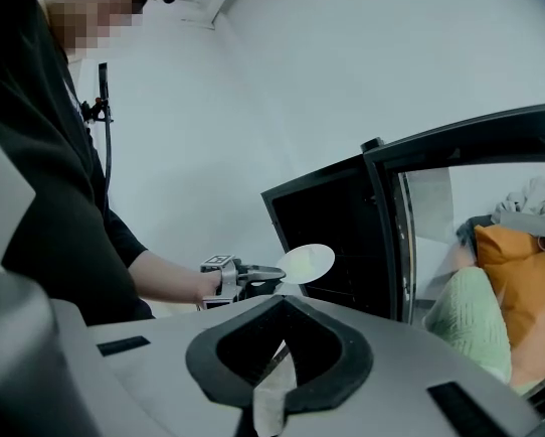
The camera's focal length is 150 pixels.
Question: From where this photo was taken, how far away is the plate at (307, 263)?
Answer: Roughly 34.4 cm from the viewpoint.

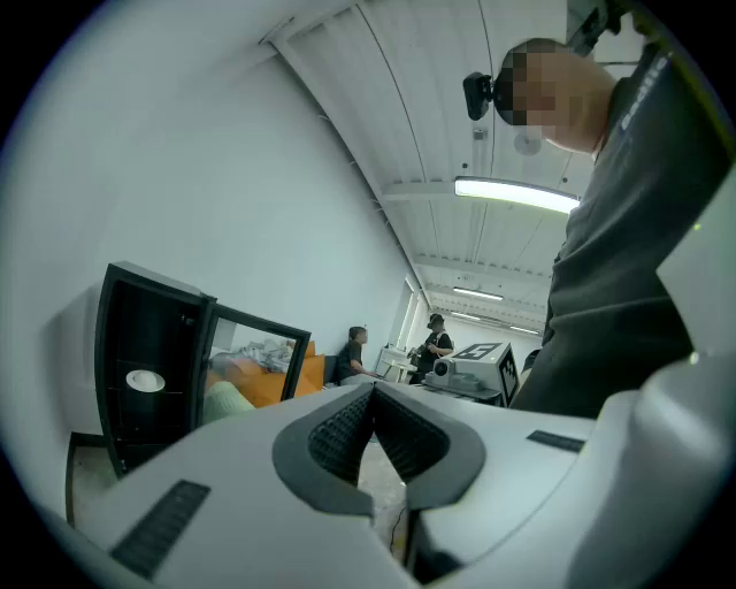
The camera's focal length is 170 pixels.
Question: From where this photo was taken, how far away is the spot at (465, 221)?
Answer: Roughly 213.6 cm from the viewpoint.

